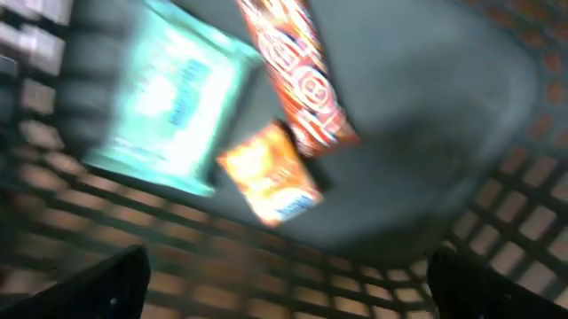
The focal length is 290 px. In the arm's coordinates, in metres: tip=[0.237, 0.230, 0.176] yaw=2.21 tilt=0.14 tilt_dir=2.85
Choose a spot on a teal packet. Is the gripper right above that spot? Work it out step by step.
Teal packet: at (169, 97)
Going straight down, the gripper lands at: (264, 137)
Error right in the image ≈ -0.070 m
Error up in the image ≈ 0.031 m
Image right, in the arm's axes = (cos(yaw), sin(yaw)) = (cos(2.21), sin(2.21)) = (-0.597, 0.803)
Image up, in the arm's axes = (-sin(yaw), cos(yaw)) = (-0.803, -0.597)
Move = error right · image right + error up · image up = -0.070 · (-0.597, 0.803) + 0.031 · (-0.803, -0.597) = (0.017, -0.075) m
New position = tip + move = (0.237, 0.230) + (0.017, -0.075) = (0.254, 0.155) m
Length of the move = √(0.017² + (-0.075)²) = 0.077 m
Lined up (within 0.02 m)? 0.077 ≥ 0.02, so no
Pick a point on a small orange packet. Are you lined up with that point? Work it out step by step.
Small orange packet: at (269, 173)
Going straight down, the gripper lands at: (264, 137)
Error right in the image ≈ 0.003 m
Error up in the image ≈ -0.027 m
Image right, in the arm's axes = (cos(yaw), sin(yaw)) = (cos(2.21), sin(2.21)) = (-0.597, 0.803)
Image up, in the arm's axes = (-sin(yaw), cos(yaw)) = (-0.803, -0.597)
Move = error right · image right + error up · image up = 0.003 · (-0.597, 0.803) + (-0.027) · (-0.803, -0.597) = (0.020, 0.019) m
New position = tip + move = (0.237, 0.230) + (0.020, 0.019) = (0.257, 0.249) m
Length of the move = √(0.020² + 0.019²) = 0.028 m
Lined up (within 0.02 m)? 0.028 ≥ 0.02, so no
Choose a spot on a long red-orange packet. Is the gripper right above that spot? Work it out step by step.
Long red-orange packet: at (297, 72)
Going straight down, the gripper lands at: (264, 137)
Error right in the image ≈ 0.026 m
Error up in the image ≈ 0.050 m
Image right, in the arm's axes = (cos(yaw), sin(yaw)) = (cos(2.21), sin(2.21)) = (-0.597, 0.803)
Image up, in the arm's axes = (-sin(yaw), cos(yaw)) = (-0.803, -0.597)
Move = error right · image right + error up · image up = 0.026 · (-0.597, 0.803) + 0.050 · (-0.803, -0.597) = (-0.056, -0.009) m
New position = tip + move = (0.237, 0.230) + (-0.056, -0.009) = (0.181, 0.221) m
Length of the move = √((-0.056)² + (-0.009)²) = 0.057 m
Lined up (within 0.02 m)? 0.057 ≥ 0.02, so no
